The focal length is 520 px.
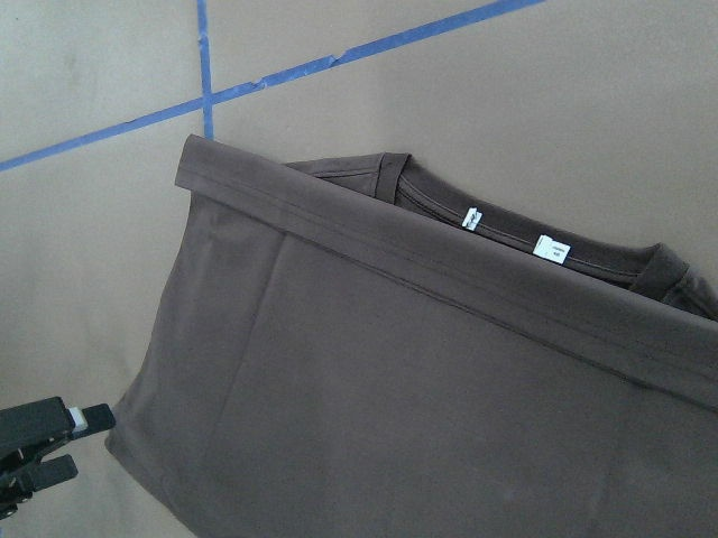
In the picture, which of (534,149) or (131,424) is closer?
(534,149)

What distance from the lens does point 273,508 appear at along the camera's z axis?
395 millimetres

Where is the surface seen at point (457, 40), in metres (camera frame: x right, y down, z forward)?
(0.067, -0.157, 0.358)

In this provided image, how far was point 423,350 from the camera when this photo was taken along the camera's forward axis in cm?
35.6

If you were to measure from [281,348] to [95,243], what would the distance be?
0.764ft

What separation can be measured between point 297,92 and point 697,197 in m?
0.286

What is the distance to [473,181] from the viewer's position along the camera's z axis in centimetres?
34.8

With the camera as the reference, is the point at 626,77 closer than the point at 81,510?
Yes

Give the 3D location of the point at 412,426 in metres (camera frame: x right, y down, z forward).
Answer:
(0.035, 0.109, 0.355)

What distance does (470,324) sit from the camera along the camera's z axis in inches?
13.52

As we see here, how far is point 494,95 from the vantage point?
0.345 metres

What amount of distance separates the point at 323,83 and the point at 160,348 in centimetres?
26.4

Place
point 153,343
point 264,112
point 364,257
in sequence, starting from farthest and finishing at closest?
1. point 153,343
2. point 264,112
3. point 364,257

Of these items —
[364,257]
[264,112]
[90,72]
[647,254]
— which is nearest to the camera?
[647,254]

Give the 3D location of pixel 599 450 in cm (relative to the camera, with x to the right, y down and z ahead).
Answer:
(14.1, 10.8, 30.5)

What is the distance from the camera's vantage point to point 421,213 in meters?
0.366

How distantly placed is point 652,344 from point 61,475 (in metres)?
0.440

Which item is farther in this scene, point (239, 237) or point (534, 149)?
point (239, 237)

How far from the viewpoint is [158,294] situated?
1.518 ft

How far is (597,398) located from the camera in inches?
12.12

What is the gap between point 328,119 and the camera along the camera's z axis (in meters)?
0.399

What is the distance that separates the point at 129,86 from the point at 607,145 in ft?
1.385

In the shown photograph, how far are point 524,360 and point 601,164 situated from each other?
0.130 metres
